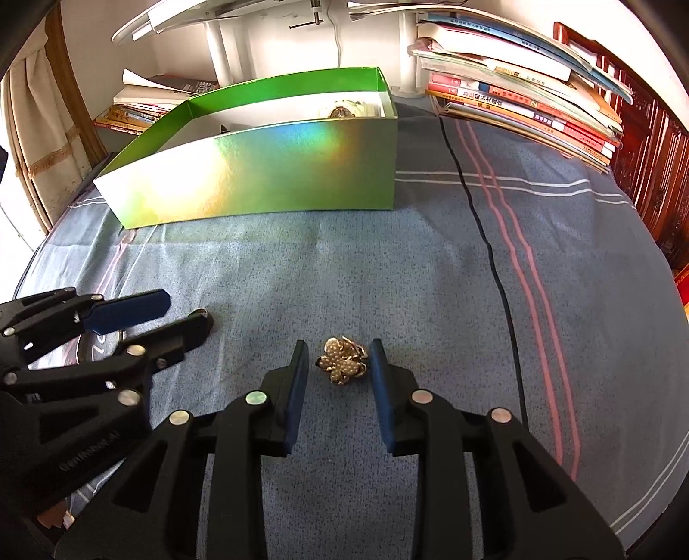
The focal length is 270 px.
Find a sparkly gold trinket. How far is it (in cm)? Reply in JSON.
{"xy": [343, 360], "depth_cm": 11.9}
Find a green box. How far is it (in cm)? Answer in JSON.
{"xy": [283, 156], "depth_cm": 15.4}
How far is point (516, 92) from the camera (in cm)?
19.5
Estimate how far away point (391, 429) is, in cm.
6.7
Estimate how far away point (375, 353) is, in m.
0.109
